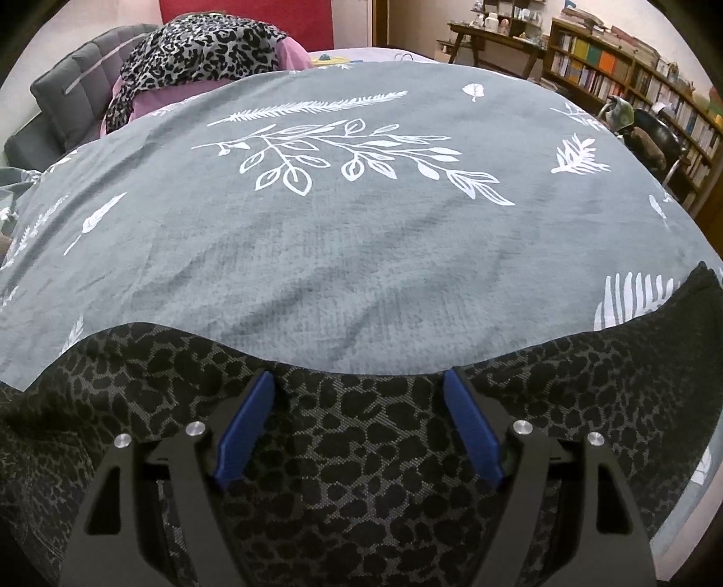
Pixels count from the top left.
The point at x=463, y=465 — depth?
The point at x=463, y=465 sits about 9.5 cm away.
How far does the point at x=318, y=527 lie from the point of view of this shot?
Estimated at 8.2 cm.
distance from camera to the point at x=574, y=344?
11.5 cm from the camera.
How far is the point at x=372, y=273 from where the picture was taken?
16.7 cm or so.
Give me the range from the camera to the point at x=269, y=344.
Around 14.3 cm.
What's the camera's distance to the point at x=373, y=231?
It's 18.8 cm away.
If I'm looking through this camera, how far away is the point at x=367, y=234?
The camera is 18.6 cm from the point at x=367, y=234.
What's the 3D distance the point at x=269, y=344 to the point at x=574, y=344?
Around 16.6 cm, point to point.
